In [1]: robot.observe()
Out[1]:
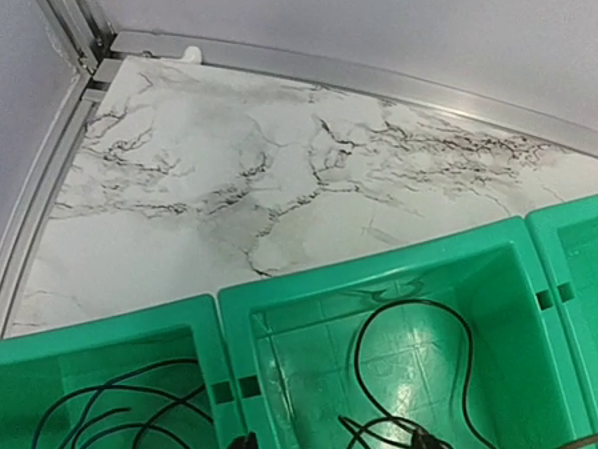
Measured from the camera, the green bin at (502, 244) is 0.158 meters away.
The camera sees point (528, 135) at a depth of 0.270 meters.
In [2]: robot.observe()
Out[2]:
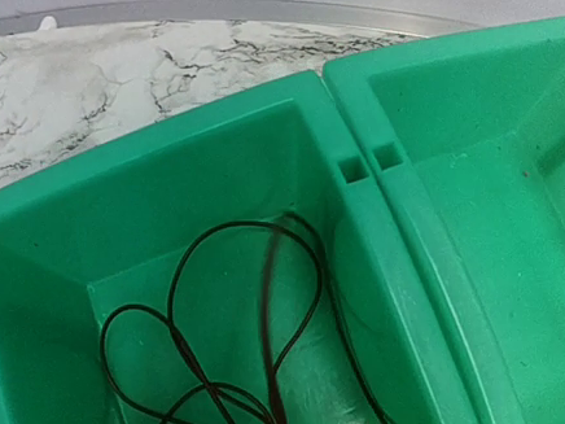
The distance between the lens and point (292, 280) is 0.177 meters.
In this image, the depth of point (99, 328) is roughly 0.171 meters.
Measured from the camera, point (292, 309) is 0.173 meters away.
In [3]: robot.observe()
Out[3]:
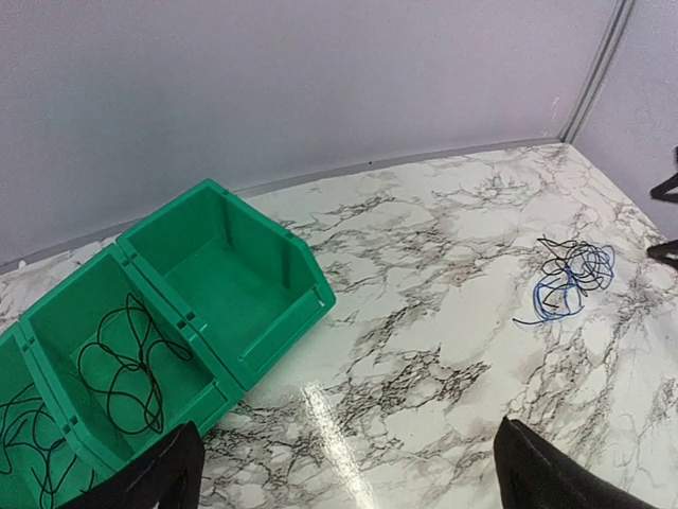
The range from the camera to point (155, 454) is 0.072 meters.
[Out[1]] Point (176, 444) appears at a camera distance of 0.205 meters.
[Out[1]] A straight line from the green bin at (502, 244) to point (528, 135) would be 0.151 meters long.
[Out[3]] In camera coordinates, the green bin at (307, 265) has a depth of 0.314 meters.
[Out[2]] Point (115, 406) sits 0.156 meters from the camera.
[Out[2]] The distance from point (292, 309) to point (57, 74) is 0.194 meters.
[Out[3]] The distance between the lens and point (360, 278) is 0.390 meters.
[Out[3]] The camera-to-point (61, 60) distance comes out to 0.243 meters.
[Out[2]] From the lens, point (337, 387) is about 0.161 meters away.
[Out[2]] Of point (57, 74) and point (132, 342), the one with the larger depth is point (57, 74).
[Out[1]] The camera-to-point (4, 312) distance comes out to 0.253 meters.
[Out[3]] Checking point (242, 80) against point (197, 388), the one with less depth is point (197, 388).
